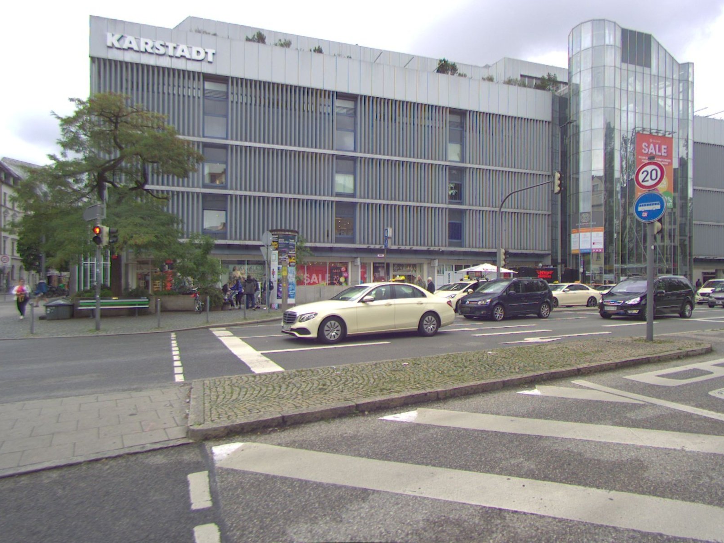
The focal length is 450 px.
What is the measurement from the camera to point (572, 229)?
144 ft

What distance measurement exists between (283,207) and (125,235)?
898 inches

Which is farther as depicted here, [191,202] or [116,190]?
[191,202]

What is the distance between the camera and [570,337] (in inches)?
404

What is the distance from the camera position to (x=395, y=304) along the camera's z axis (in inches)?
456

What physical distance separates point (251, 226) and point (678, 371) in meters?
34.4

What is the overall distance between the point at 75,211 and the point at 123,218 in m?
1.80

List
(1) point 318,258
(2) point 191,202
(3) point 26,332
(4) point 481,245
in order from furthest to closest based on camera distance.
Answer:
(4) point 481,245, (1) point 318,258, (2) point 191,202, (3) point 26,332

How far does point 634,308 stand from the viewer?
17.5 m

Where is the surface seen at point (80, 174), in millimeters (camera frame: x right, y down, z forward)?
(-12375, -4070, 19446)

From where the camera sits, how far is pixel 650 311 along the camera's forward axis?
1761cm

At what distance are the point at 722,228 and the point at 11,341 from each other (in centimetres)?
6975

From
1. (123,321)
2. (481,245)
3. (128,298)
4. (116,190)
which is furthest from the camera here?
(481,245)

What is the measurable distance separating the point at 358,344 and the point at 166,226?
38.0 feet

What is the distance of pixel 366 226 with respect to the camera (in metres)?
41.3

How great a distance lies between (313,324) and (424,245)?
3232 cm

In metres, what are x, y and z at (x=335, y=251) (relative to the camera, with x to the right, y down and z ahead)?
(-2.44, -1.70, 40.32)

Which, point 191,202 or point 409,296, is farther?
point 191,202

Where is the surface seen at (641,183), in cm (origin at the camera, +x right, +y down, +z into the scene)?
(608, -185, 979)

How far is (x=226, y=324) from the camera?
14778mm

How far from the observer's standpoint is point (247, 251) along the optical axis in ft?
124

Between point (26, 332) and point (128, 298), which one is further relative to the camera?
point (128, 298)

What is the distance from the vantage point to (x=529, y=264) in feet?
163
